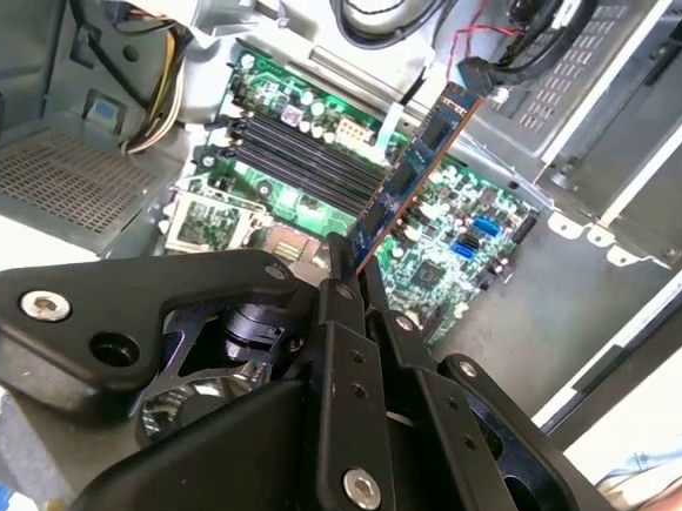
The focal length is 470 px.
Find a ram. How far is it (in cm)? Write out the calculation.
Location: (416, 165)
Opposite edges: (355, 254), (467, 89)
Apparent size = √((467 − 355)² + (254 − 89)²) = 199 px
Physical size ≈ 5.8 cm
Depth = focal length × physical size / apparent size = 470 × 5.8 / 199 = 13.7 cm
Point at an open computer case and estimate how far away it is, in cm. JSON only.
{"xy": [505, 318], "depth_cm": 34.7}
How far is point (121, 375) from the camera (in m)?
0.066
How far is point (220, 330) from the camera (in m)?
0.107
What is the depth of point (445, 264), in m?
0.373
